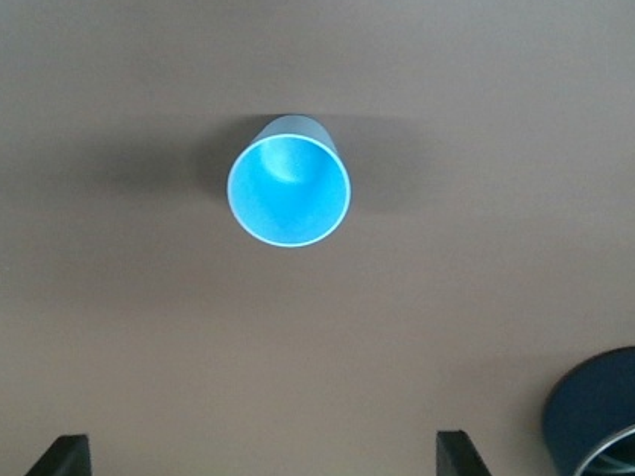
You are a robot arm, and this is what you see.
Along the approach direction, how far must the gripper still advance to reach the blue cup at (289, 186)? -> 29.4 centimeters
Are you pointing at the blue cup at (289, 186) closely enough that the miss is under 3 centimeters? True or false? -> false
